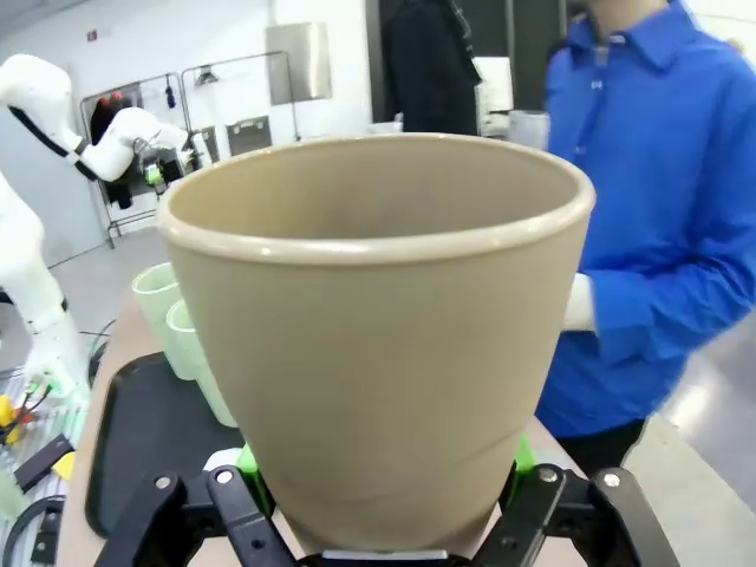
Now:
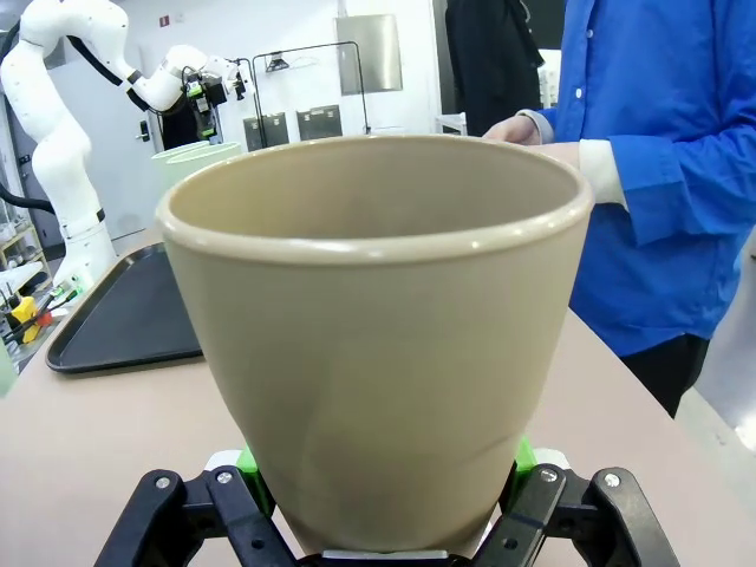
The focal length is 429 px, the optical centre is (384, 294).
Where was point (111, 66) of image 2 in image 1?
[57, 138]
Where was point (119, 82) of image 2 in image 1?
[66, 153]
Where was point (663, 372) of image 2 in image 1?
[610, 444]
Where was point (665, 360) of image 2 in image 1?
[618, 436]
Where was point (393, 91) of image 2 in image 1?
[323, 99]
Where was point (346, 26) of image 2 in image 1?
[276, 35]
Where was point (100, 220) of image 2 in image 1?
[65, 310]
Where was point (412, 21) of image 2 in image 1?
[343, 28]
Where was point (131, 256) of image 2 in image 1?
[121, 372]
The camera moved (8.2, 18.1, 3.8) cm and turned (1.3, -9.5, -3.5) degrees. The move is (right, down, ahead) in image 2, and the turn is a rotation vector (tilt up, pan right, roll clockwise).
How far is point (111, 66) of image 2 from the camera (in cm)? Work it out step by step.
Match in image 1: (57, 138)
Lens distortion: too large to triangulate
Estimated depth ~ 76.7 cm
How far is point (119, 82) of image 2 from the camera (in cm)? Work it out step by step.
Match in image 1: (66, 153)
Lens distortion: too large to triangulate
Estimated depth ~ 81.8 cm
